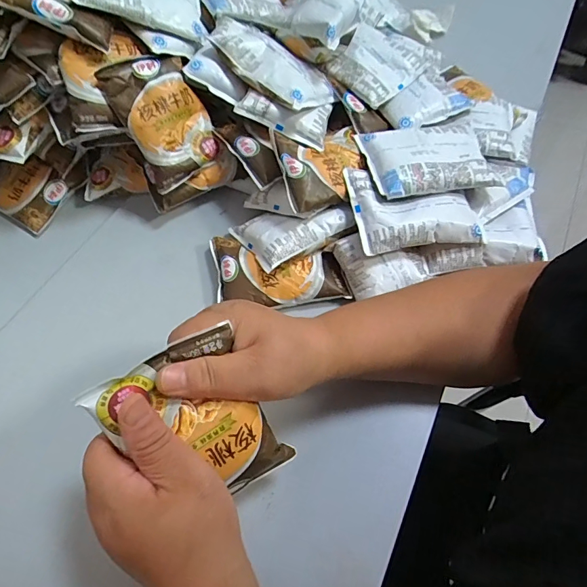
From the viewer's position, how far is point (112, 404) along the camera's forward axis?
0.238 meters

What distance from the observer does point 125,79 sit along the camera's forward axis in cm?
40.5

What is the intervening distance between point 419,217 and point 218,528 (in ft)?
1.001

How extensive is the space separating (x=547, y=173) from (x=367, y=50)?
1553 millimetres

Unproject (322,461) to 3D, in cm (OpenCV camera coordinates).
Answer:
(2.4, 13.6, 33.1)

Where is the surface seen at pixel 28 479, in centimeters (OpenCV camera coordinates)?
(-21.4, 15.0, 33.0)

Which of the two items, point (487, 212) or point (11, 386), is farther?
point (487, 212)

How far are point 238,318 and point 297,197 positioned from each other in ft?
0.558

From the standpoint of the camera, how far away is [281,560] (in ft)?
0.993

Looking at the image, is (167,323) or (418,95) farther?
(418,95)

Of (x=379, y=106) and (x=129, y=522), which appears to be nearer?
(x=129, y=522)

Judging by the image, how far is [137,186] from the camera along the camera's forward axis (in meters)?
0.479

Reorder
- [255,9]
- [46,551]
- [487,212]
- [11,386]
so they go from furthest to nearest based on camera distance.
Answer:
[255,9], [487,212], [11,386], [46,551]

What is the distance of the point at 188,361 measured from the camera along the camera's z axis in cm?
25.2

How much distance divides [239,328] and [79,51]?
33.9 centimetres

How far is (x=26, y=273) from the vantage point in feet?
1.487

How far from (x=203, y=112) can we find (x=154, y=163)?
0.270ft

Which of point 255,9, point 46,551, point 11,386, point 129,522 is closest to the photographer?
point 129,522

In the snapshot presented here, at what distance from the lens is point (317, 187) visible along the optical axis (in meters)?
0.399

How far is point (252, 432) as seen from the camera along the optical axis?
0.269 m

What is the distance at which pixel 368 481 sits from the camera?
325 mm

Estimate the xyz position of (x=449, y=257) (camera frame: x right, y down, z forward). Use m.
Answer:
(0.157, -0.036, 0.412)

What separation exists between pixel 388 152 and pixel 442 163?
0.054 meters
